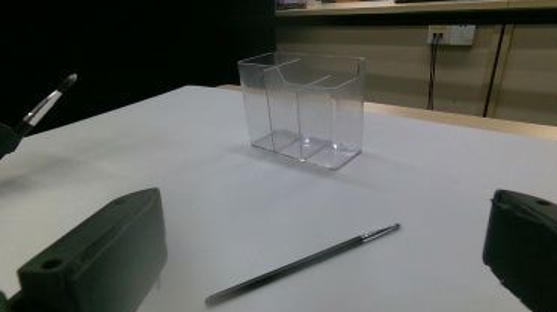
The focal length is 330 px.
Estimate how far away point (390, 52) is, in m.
1.476
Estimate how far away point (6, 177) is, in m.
0.385
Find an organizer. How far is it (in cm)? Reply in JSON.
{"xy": [302, 110], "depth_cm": 32.2}
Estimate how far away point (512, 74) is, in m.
1.273
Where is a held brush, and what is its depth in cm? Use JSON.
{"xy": [46, 103], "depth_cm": 35.1}
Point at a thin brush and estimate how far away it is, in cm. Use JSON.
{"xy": [299, 264], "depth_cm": 22.3}
